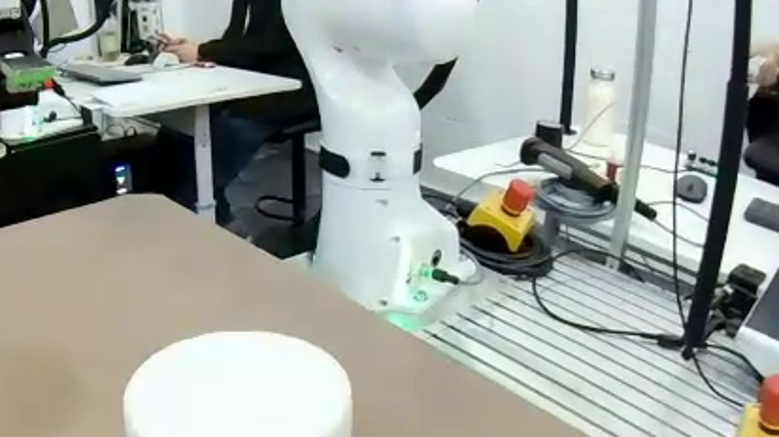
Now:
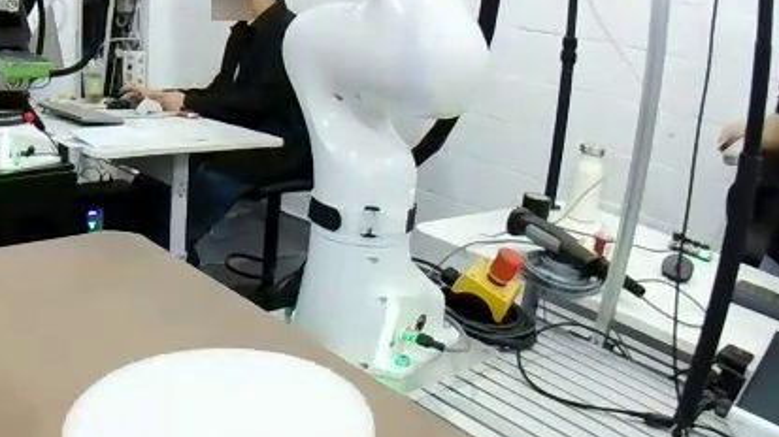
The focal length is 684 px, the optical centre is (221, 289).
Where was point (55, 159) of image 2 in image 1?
[78, 122]
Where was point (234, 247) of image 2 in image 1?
[264, 189]
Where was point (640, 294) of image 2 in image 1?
[652, 217]
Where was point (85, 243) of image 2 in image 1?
[112, 210]
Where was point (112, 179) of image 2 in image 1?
[136, 134]
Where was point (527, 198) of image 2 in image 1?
[539, 126]
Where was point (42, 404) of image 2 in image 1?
[79, 365]
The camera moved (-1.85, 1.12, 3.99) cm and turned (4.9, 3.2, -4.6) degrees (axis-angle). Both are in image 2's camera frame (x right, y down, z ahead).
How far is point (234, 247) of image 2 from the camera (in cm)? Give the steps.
In image 1: (264, 189)
Lens distortion: small
Without the rotation = (264, 189) rotated by (-4.9, -3.2, 4.6) degrees = (231, 250)
Parallax in x = 231 - 234 = -3 px, too small to triangulate
Estimated depth ≈ 306.4 cm
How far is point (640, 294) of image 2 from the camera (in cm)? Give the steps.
In image 1: (652, 217)
Lens distortion: too large to triangulate
Estimated depth ≈ 84.2 cm
